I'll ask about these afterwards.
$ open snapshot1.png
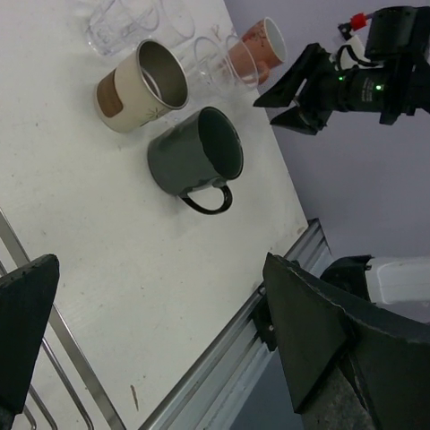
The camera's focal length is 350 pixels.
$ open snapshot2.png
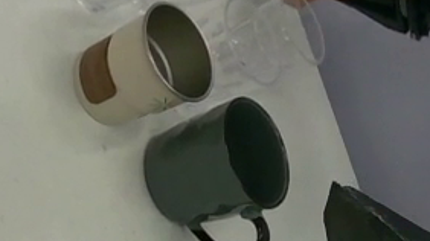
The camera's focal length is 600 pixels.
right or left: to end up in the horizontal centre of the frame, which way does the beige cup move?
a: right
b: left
a: right
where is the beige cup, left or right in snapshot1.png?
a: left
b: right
a: left
